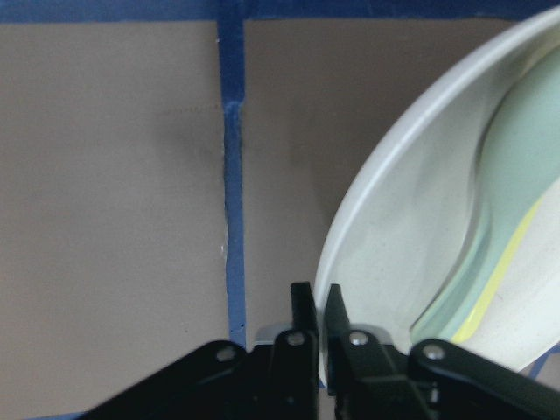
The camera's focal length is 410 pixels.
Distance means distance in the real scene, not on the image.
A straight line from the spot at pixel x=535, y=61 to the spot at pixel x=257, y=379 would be 12.6cm long.
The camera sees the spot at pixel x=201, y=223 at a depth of 20.0cm.
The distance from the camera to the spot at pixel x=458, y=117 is 13.3cm.
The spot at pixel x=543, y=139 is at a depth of 14.0cm.
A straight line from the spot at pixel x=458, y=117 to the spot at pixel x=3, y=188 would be 18.2cm long.
